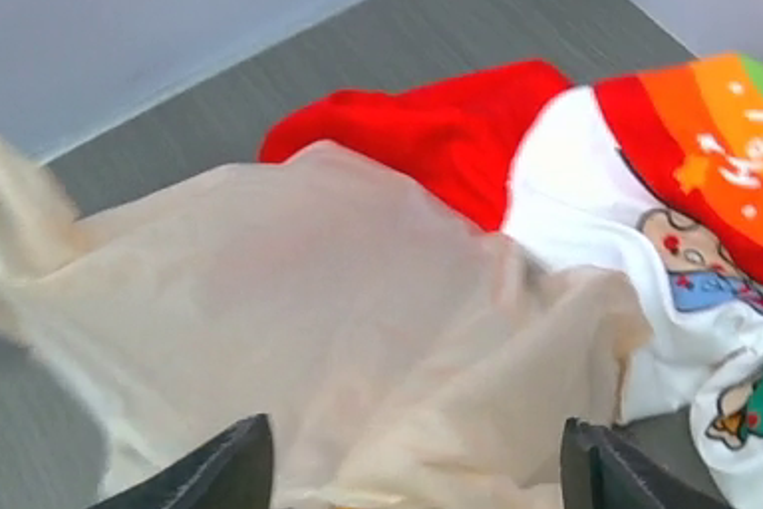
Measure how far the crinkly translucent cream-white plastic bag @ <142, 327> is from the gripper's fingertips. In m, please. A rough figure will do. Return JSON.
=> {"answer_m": 0.25}
